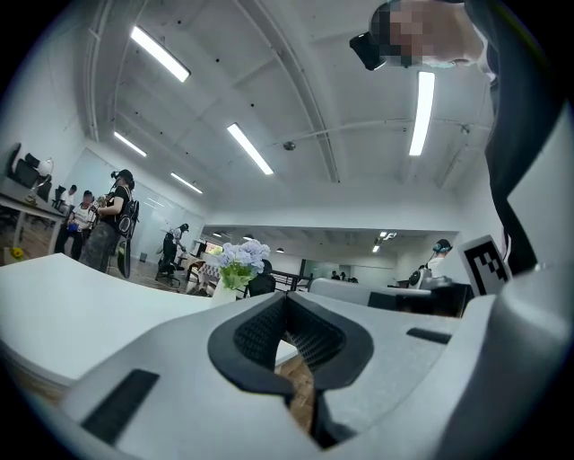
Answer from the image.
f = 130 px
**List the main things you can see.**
Gripper, flowers, white tables, people, ceiling lights, black-and-white marker

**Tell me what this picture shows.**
A fisheye view from a gripper shows a large white room with tables, a bunch of flowers and several people under bright ceiling lights.

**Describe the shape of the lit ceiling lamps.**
They are long, thin, straight bars.

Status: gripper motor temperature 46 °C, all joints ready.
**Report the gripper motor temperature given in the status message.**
46 °C

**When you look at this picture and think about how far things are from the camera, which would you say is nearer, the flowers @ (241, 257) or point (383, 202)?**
flowers @ (241, 257)

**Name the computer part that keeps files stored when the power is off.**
The storage drive, such as an SSD

